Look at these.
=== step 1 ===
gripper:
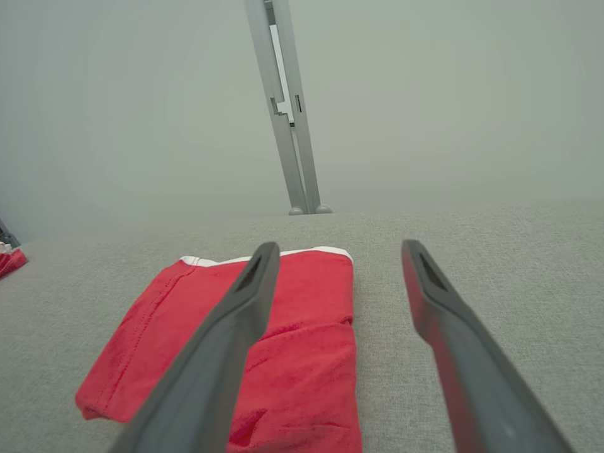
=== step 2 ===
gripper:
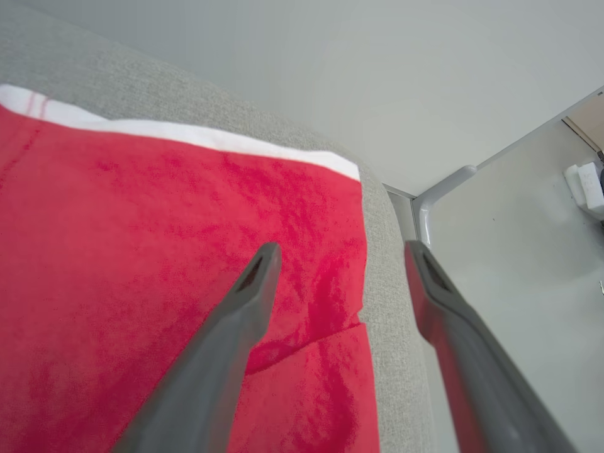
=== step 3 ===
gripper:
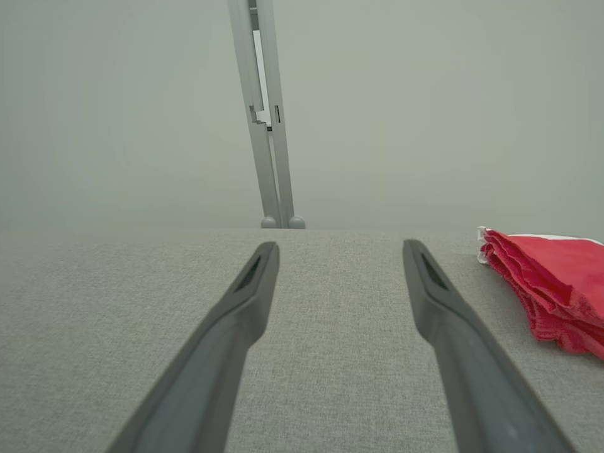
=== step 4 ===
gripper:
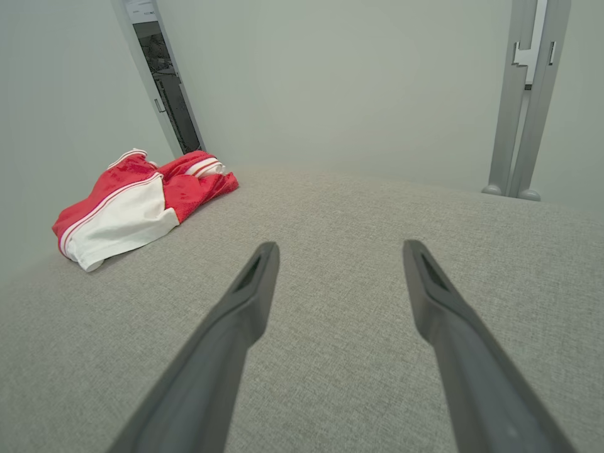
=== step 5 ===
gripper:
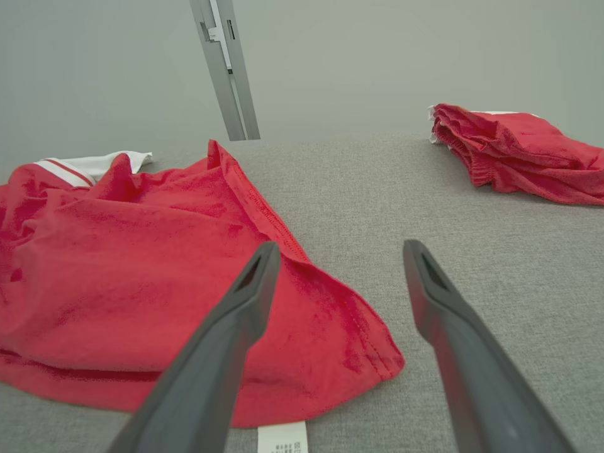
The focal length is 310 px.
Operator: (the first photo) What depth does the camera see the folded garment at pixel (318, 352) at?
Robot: 198 mm
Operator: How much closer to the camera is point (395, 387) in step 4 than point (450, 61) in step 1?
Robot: 390 mm
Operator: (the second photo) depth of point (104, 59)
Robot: 204 mm
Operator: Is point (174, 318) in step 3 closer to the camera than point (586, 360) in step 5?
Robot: No
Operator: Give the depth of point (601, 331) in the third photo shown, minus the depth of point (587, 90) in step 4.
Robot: -238 mm
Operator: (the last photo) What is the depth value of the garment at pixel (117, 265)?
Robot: 208 mm
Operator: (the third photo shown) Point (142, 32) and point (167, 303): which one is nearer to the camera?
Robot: Point (167, 303)
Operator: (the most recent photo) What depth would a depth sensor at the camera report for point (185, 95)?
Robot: 729 mm
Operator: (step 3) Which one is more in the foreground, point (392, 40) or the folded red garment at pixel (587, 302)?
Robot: The folded red garment at pixel (587, 302)
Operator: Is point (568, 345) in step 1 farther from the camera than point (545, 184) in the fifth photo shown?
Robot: No
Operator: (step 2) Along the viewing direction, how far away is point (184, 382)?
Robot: 63 mm
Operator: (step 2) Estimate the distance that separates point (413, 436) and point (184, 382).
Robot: 188 mm
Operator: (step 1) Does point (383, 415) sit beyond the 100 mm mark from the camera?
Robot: Yes
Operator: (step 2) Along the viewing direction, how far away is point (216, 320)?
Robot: 77 mm
